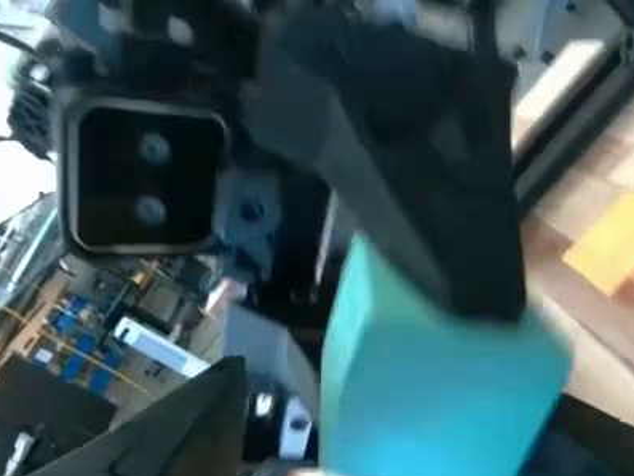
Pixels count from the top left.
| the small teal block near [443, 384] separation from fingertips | 2 in |
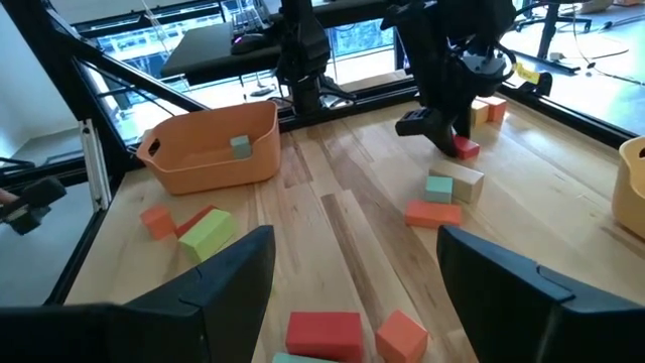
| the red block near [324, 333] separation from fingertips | 7 in |
